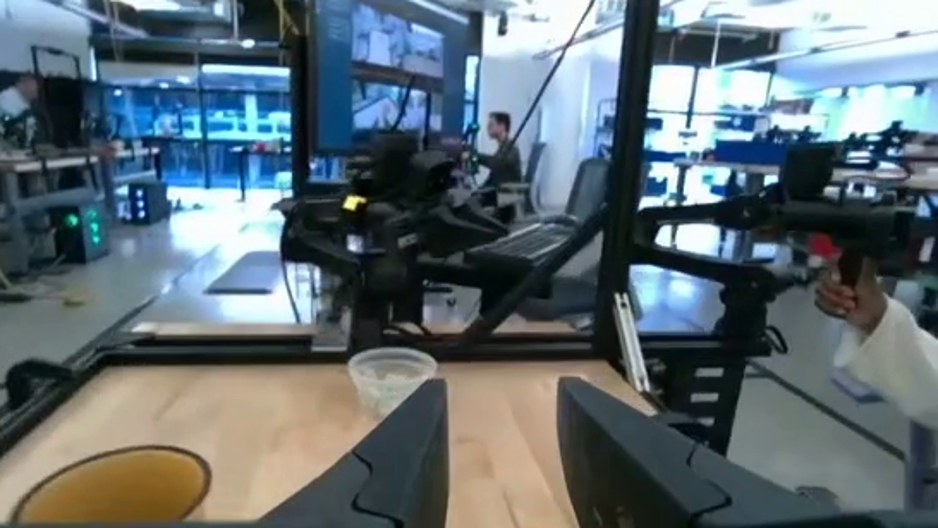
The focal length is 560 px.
the amber mug left or right of hand ... left
remaining end effector advance to the amber mug ... 23.6 centimeters
